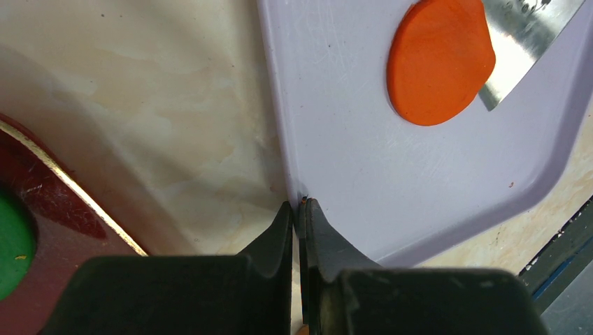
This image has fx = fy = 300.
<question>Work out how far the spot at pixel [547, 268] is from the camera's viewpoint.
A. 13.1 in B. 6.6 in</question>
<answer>A.</answer>
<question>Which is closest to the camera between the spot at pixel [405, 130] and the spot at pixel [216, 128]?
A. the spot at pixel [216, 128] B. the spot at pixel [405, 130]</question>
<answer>A.</answer>
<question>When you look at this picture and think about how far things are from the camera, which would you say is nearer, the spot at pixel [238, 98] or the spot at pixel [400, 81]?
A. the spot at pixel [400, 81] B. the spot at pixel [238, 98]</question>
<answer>B.</answer>
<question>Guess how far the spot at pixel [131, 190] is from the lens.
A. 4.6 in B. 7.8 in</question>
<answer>A.</answer>
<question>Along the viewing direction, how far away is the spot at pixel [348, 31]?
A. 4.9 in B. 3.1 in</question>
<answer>A.</answer>
